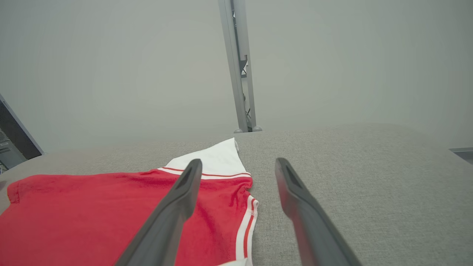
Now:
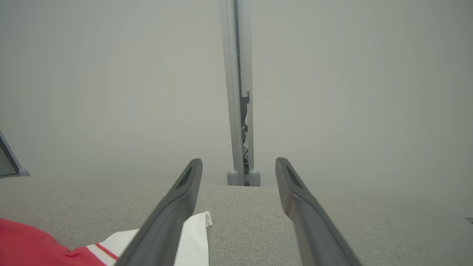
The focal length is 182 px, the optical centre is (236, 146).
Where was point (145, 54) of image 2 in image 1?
[149, 29]
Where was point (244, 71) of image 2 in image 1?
[241, 37]
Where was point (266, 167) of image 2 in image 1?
[267, 123]
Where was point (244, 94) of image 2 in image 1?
[242, 58]
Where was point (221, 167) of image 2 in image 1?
[226, 127]
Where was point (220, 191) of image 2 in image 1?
[236, 134]
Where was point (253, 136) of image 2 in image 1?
[254, 97]
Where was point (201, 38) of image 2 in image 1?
[200, 9]
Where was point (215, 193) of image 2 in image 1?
[233, 135]
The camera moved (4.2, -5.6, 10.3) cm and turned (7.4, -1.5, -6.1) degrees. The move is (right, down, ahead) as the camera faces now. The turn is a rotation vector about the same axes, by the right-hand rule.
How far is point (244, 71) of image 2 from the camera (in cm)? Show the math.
In image 1: (241, 37)
Lens distortion: small
Without the rotation = (241, 37) rotated by (-7.4, 1.5, 6.1) degrees = (255, 68)
Shift in x = 255 - 244 = 11 px
Pixels from centre = 255 - 236 = 19 px
Depth = (focal length * move right - pixels from centre * move ahead) / shift = (182 * 4.2 - 19 * 10.3) / 11 = (764.4 - 195.7) / 11 = 568.7 / 11 = 51.7 cm
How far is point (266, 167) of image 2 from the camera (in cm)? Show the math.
In image 1: (267, 123)
Lens distortion: small
Without the rotation = (267, 123) rotated by (-7.4, 1.5, 6.1) degrees = (273, 150)
Shift in y = 150 - 167 = -17 px
Pixels from centre = 150 - 146 = 4 px
Depth = (focal length * move down - pixels from centre * move ahead) / shift = (182 * (-5.6) - 4 * 10.3) / (-17) = (-1019.2 - 41.2) / (-17) = -1060.4 / (-17) = 62.4 cm
